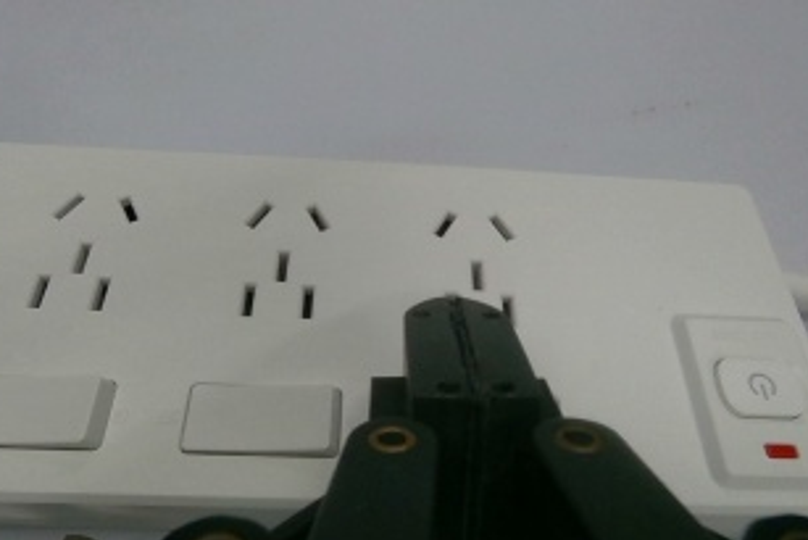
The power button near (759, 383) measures 0.018 m across.
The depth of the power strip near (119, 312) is 0.119 m.
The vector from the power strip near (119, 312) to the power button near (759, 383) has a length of 0.136 m.
